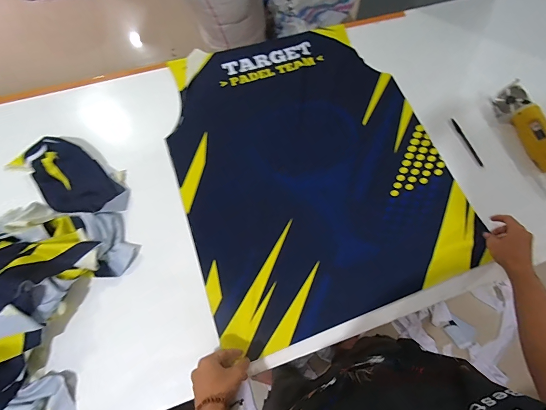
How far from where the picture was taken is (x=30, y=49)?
84.73 inches

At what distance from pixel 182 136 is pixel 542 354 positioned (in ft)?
2.65

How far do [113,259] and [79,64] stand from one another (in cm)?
224.8

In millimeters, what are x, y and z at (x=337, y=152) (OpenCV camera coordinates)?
(159, -128, 738)

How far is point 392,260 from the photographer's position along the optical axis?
2.164 feet

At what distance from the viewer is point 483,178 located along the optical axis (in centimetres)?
73.0

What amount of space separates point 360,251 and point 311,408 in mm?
334

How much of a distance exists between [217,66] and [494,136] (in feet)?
2.45

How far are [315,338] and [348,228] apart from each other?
24.3cm

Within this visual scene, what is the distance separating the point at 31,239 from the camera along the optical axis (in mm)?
608

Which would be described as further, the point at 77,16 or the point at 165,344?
the point at 77,16

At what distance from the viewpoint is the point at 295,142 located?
73.3cm

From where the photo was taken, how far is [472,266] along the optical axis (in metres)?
0.64

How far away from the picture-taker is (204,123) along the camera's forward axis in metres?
0.78

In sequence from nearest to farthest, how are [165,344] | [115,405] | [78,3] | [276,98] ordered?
1. [115,405]
2. [165,344]
3. [276,98]
4. [78,3]

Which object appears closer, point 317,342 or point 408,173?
point 317,342

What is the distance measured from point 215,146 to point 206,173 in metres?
0.07

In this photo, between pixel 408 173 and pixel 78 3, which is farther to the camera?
pixel 78 3

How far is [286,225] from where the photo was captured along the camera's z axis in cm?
69.2

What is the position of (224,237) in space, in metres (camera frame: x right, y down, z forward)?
(-0.101, 0.069, 0.677)

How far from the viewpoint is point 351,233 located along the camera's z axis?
0.68 meters

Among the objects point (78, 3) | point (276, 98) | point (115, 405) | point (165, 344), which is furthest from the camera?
point (78, 3)

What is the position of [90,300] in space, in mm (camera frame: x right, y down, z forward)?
(-358, 189, 643)
